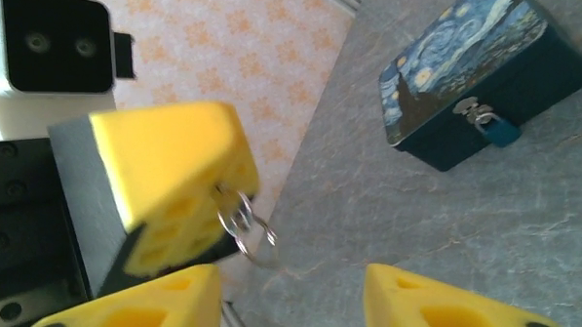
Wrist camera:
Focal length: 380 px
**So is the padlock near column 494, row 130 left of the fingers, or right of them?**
right

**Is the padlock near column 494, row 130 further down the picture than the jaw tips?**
no

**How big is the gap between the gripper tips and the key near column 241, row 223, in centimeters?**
approximately 5.4cm

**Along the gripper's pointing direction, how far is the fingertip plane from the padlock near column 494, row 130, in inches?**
approximately 9.9in

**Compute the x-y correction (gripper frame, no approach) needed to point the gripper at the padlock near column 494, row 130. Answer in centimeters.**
right: 18.8cm, then down: 7.5cm

